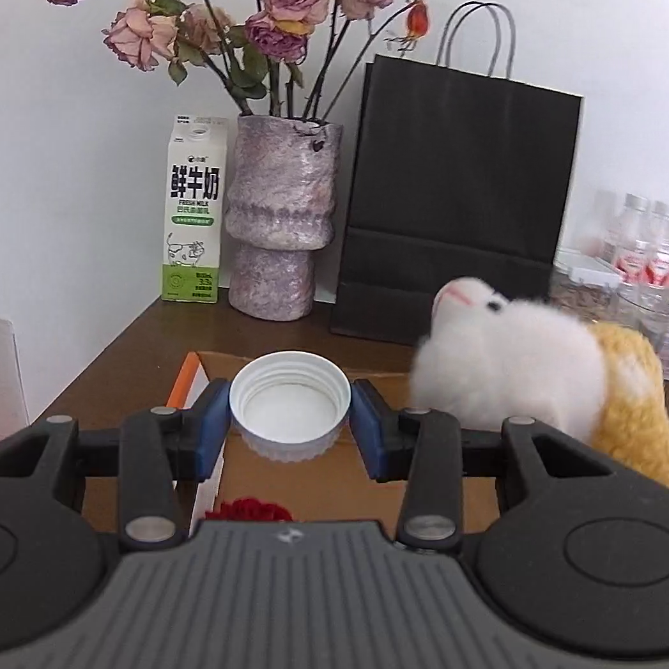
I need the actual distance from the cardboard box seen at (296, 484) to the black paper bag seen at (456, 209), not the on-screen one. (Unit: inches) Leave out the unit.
13.8
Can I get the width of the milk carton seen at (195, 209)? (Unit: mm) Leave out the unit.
70
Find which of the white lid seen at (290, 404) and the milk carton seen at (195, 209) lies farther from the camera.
milk carton
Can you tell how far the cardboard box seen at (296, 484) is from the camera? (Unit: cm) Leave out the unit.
31.6
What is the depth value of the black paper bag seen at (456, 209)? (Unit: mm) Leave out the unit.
517
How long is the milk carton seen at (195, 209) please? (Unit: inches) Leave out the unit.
9.3
